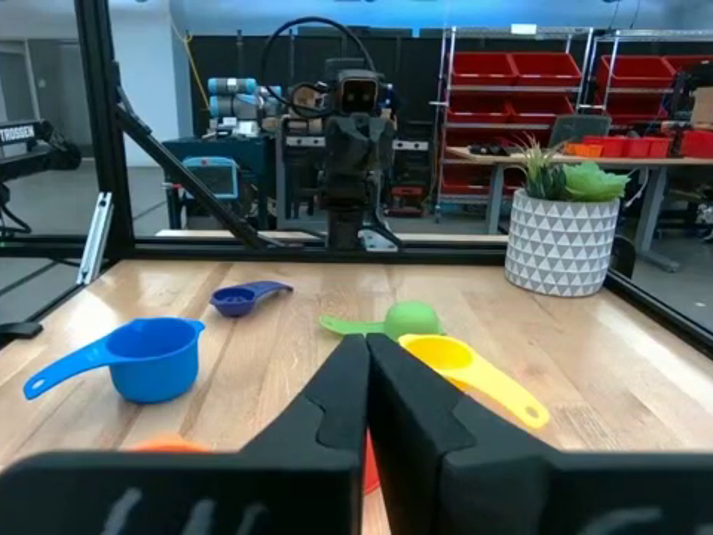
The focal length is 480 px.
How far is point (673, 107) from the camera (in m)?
3.46
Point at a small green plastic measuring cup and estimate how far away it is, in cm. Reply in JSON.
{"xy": [410, 317], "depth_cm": 50.4}
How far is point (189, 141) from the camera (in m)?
2.86
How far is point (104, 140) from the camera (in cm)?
71.4
